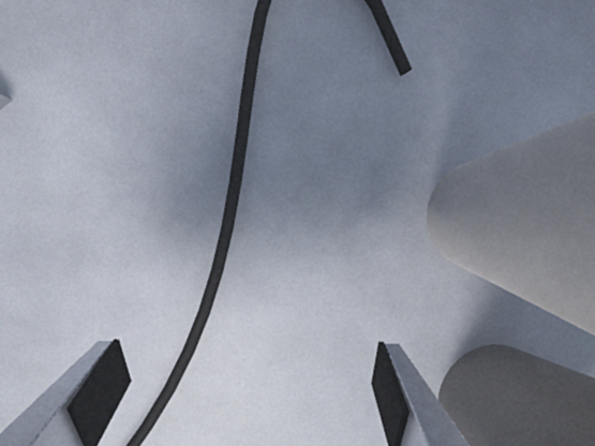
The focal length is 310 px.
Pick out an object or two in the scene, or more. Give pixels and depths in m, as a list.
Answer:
- cup [548,220]: 0.076 m

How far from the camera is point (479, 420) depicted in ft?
0.393

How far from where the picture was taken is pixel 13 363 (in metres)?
0.125

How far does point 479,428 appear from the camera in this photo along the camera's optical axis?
0.118 m

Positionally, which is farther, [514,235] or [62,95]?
[62,95]

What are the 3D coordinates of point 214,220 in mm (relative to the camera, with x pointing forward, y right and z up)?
(132, -36, 1)

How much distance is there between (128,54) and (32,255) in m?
0.092

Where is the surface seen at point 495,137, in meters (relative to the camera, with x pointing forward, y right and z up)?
(0.146, 0.091, 0.039)

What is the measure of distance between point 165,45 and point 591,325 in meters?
0.165

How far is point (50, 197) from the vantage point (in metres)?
0.123

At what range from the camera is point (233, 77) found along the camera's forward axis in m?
0.130

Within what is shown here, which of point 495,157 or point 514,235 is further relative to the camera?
point 495,157

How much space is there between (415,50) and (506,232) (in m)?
0.093

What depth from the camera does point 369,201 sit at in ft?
0.461

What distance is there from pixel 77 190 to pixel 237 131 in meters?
0.070

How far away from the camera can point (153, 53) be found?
125 mm

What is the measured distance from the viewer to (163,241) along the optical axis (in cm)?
13.0
